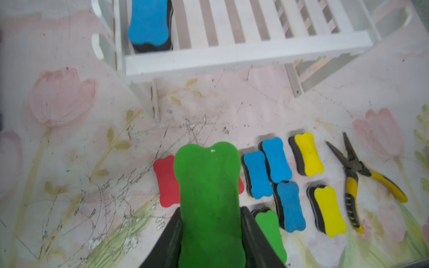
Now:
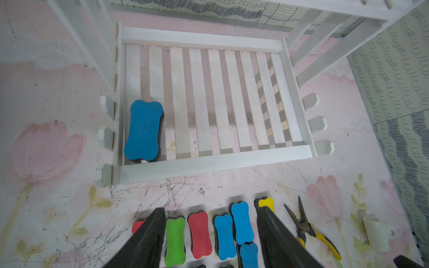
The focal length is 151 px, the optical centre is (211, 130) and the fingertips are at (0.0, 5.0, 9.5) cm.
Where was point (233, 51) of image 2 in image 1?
out of view
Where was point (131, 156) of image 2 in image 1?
[136, 40]
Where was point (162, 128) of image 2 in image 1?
[172, 22]
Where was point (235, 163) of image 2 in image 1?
[269, 50]
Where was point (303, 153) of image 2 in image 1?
[359, 41]
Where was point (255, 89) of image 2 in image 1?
out of view
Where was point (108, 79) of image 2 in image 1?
out of view
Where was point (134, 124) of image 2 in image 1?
[136, 5]
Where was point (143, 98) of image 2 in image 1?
out of view
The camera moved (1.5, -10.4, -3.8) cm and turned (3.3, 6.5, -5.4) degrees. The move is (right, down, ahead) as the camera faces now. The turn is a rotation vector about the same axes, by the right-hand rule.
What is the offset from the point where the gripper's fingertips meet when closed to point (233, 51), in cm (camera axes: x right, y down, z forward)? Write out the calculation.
In image 1: out of view, so can't triangulate
Estimated depth ≈ 26.0 cm
Right of the camera ≈ 3.7 cm
Down from the camera ≈ -12.9 cm
Offset = (right, down, depth) - fingertips = (3.7, -12.9, 26.0) - (0.0, 5.0, 9.5) = (3.7, -17.9, 16.5) cm
Between the fingers? no
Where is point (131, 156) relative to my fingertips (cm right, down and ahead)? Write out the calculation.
In image 1: (136, 40)
Lens distortion: small
Without the rotation = (136, 40) rotated by (-3.3, -6.5, 5.4) degrees = (125, 39)
Shift in y = 39 - 156 = -117 px
Pixels from centre = 39 - 130 = -91 px
Depth = (focal length × move down - pixels from centre × move ahead) / shift = (151 × (-10.4) - (-91) × (-3.8)) / (-117) = (-1570.4 - 345.8) / (-117) = -1916.2 / (-117) = 16.4 cm
Right of the camera = (x - centre x) × depth / focal length = (131 - 211) × 16.4 / 151 = -8.7 cm
Down from the camera = (y - centre y) × depth / focal length = (156 - 130) × 16.4 / 151 = 2.8 cm
Offset = (right, down, depth) - fingertips = (-8.7, 2.8, 16.4) - (0.0, 5.0, 9.5) = (-8.7, -2.2, 6.9) cm
Between the fingers? no
